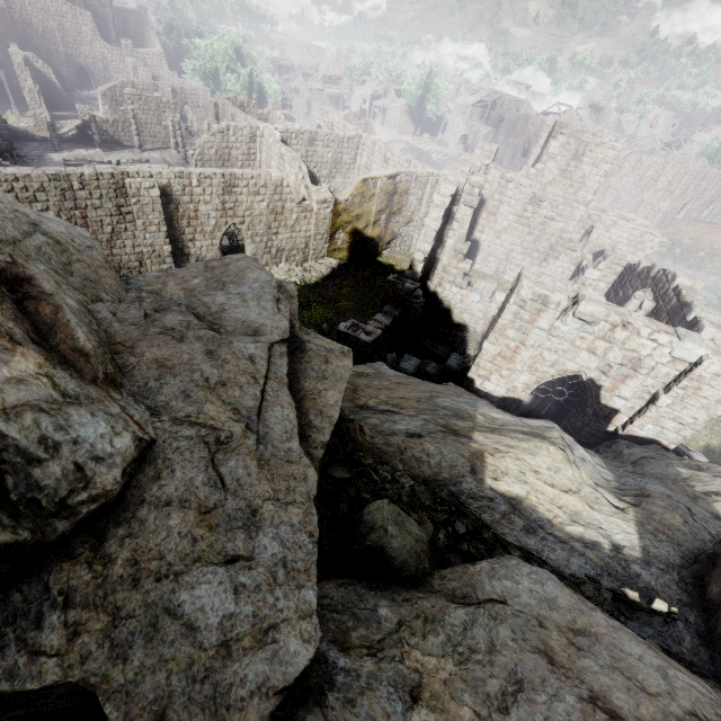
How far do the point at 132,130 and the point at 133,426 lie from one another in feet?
161

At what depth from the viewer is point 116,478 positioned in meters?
2.54

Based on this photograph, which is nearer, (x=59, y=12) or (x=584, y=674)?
(x=584, y=674)

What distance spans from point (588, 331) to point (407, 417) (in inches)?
258

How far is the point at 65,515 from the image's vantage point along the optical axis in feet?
7.39

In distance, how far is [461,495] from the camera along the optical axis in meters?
5.06

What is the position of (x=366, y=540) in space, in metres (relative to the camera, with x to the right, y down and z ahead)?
(0.06, 1.68, 3.37)

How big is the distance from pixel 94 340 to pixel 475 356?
408 inches

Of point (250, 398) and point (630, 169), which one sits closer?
point (250, 398)

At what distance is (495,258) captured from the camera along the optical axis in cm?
2823

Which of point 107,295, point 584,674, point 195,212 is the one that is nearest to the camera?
point 584,674

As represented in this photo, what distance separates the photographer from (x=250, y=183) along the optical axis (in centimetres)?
2009

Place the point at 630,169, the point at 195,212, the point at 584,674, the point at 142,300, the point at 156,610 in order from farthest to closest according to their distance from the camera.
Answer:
the point at 630,169, the point at 195,212, the point at 142,300, the point at 584,674, the point at 156,610

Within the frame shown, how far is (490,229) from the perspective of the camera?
89.2 feet

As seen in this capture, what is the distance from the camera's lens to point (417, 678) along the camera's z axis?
257 centimetres

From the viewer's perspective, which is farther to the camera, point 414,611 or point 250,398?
point 250,398

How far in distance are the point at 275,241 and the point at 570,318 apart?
61.1 feet

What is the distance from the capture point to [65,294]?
151 inches

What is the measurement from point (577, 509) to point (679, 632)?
1580 mm

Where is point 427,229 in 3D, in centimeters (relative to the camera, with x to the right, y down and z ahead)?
(325, -637, 1748)

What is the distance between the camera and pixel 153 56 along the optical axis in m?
58.9

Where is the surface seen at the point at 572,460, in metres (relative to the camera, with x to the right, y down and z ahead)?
(3.58, 1.68, 6.08)

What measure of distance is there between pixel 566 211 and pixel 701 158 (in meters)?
49.5
